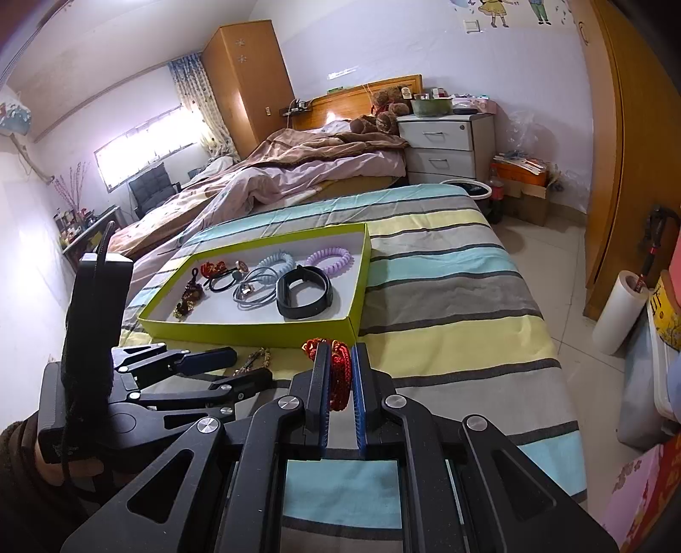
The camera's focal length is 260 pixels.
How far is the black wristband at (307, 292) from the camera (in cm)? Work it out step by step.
True span ≈ 5.5 cm
Edges: (276, 292), (332, 292)
Apparent span = 332 − 276 = 56 px
Depth = focal length × true span ÷ apparent span = 260 × 5.5 ÷ 56 = 25.5 cm
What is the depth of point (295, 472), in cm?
13.0
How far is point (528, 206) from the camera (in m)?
1.065
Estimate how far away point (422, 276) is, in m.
0.243
